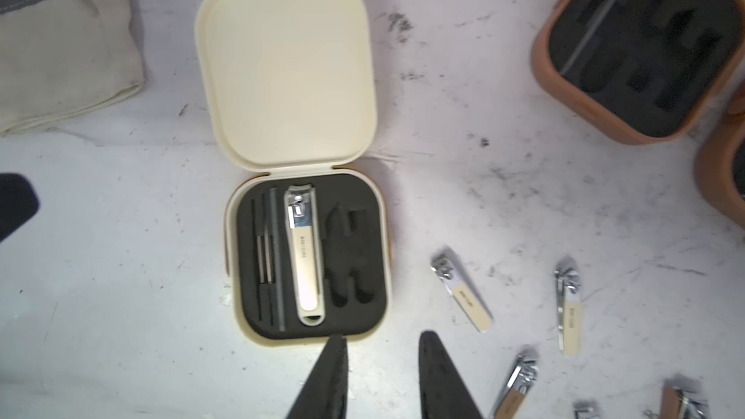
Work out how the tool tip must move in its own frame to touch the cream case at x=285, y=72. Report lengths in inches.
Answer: left 2.5 inches, then up 2.3 inches, then forward 5.6 inches
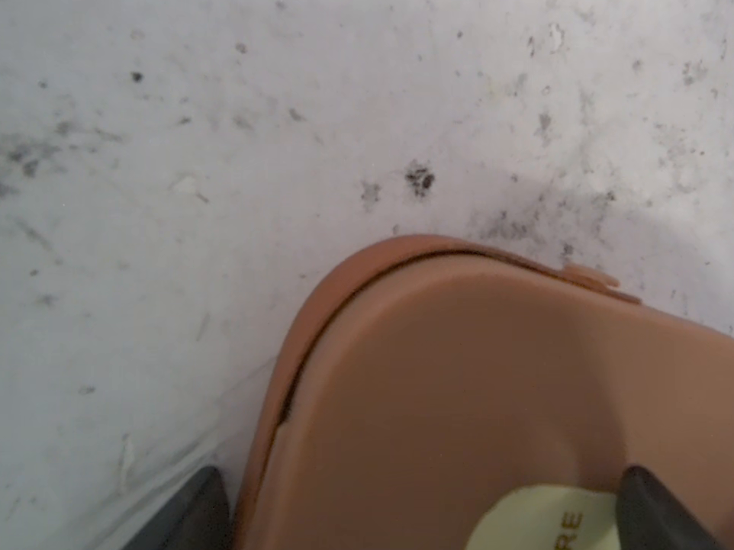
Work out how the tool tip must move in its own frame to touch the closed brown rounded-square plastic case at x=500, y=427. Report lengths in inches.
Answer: right 0.5 inches, then up 0.7 inches, then back 0.0 inches
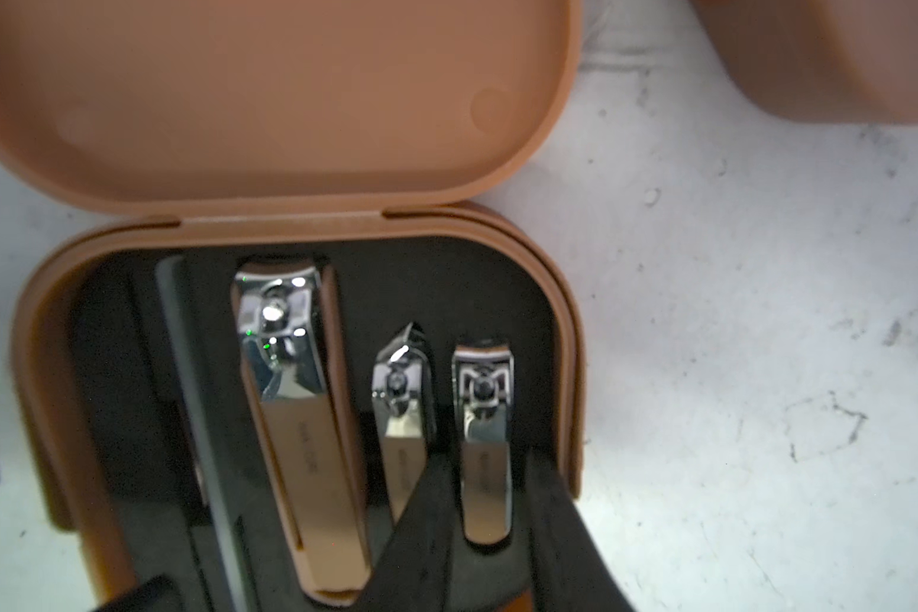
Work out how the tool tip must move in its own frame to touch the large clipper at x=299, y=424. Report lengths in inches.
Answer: left 1.5 inches, then up 0.9 inches, then back 0.2 inches
